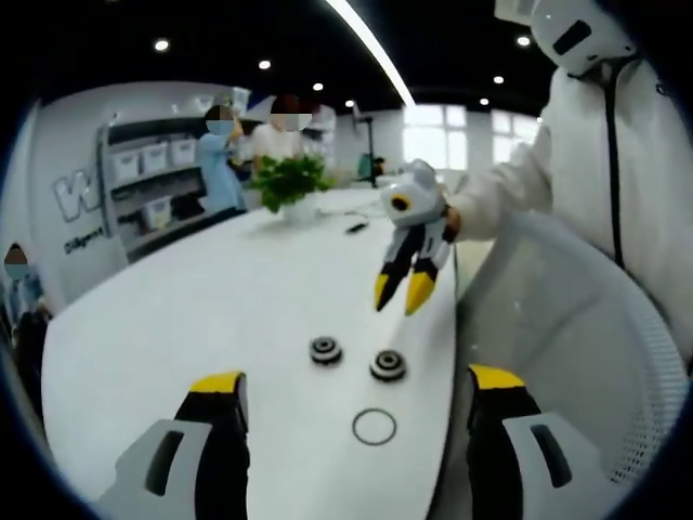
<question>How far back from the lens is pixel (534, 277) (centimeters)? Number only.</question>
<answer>21.0</answer>
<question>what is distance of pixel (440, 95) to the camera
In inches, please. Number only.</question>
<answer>147.6</answer>
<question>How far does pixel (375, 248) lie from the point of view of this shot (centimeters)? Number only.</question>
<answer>62.6</answer>
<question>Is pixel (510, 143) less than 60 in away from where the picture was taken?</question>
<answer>nope</answer>
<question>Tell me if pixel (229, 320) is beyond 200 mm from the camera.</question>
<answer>yep</answer>
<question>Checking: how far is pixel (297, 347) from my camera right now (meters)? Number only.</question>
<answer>0.301</answer>
